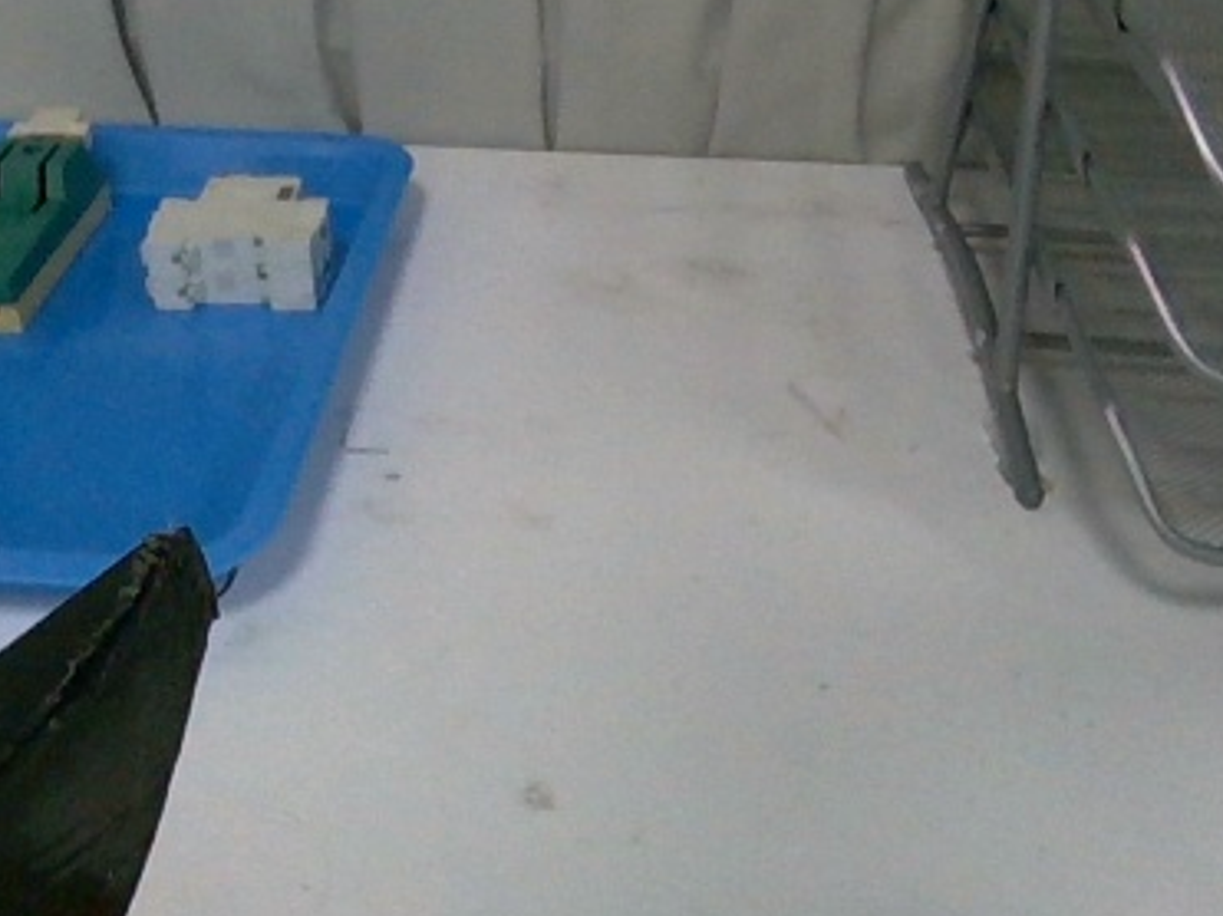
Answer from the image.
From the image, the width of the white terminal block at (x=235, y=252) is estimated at 83 mm.
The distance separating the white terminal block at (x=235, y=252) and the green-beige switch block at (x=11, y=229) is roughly 107 mm.
